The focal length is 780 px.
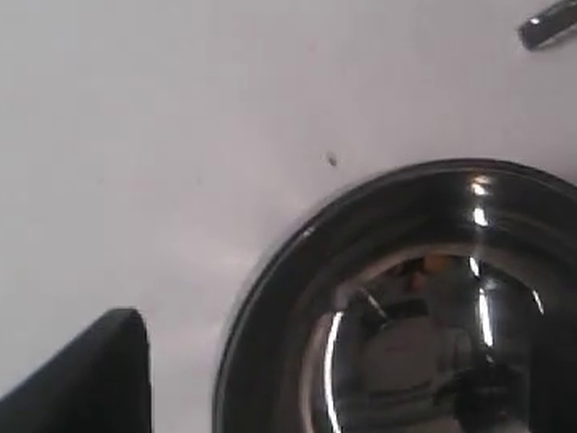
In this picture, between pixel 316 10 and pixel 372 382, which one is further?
pixel 316 10

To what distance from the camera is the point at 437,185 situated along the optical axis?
0.190 m

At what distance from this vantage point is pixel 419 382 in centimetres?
21.2

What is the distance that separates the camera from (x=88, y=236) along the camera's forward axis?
9.18 inches

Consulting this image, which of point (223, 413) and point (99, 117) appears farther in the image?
point (99, 117)

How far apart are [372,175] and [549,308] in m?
0.069

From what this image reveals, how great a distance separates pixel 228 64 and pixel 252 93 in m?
0.011

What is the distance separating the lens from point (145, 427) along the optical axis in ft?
0.386

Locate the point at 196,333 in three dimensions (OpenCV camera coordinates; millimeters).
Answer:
(-27, 35, 239)

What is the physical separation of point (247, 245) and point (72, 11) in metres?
0.087

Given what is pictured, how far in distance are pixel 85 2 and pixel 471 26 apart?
0.122 m

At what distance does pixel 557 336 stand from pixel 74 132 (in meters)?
0.166

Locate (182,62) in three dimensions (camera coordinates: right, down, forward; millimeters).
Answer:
(-32, -47, 238)

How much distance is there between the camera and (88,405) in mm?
95

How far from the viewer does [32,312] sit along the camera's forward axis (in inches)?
9.07

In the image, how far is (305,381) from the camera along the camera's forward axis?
20.4cm

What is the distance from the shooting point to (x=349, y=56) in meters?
0.246

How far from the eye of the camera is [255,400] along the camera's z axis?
19.7 centimetres

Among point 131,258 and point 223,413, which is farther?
point 131,258

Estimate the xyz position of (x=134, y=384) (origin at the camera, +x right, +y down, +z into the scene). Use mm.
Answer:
(-21, 23, 111)
